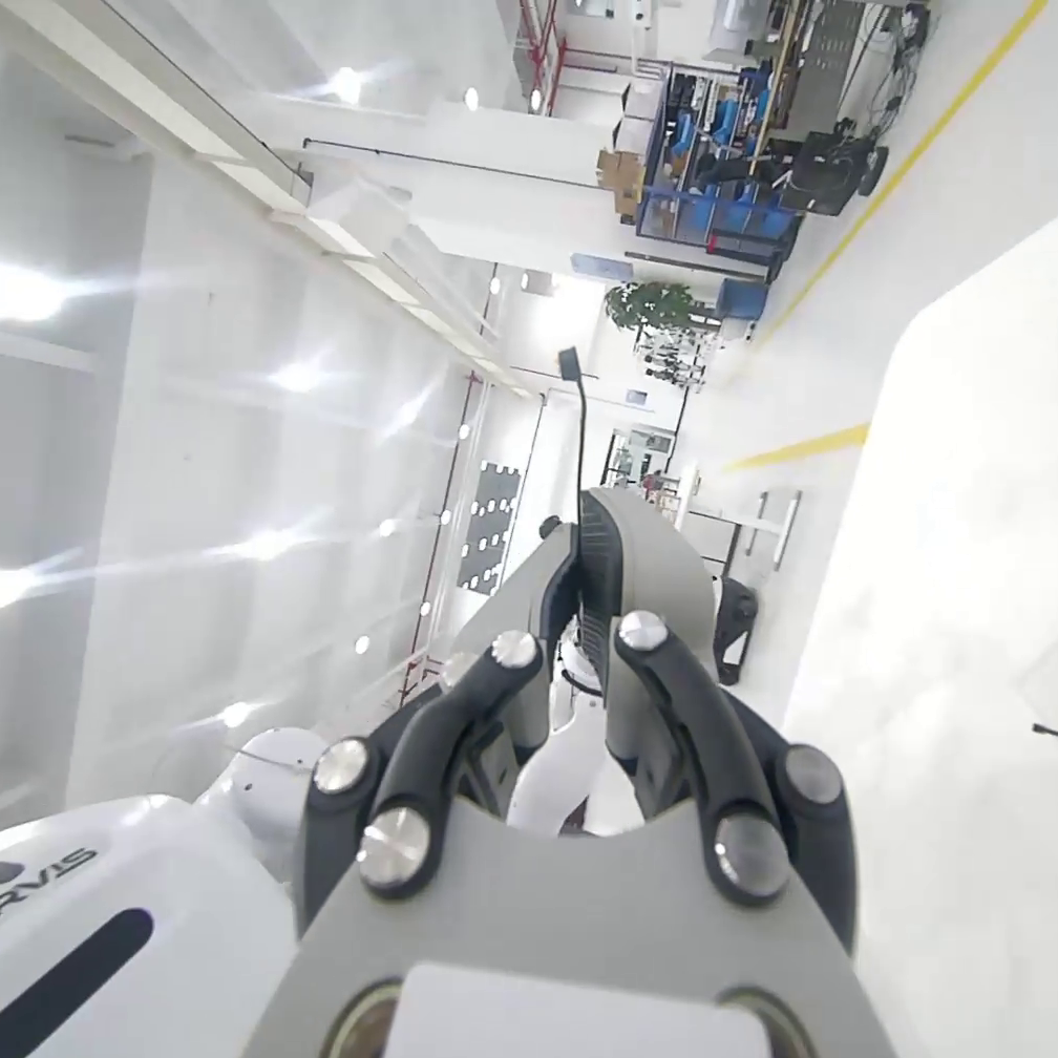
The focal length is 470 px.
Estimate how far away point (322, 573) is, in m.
5.629
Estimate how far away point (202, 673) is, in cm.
453.7
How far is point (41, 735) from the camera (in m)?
3.650
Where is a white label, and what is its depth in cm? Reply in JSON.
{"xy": [473, 1037], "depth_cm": 4.5}
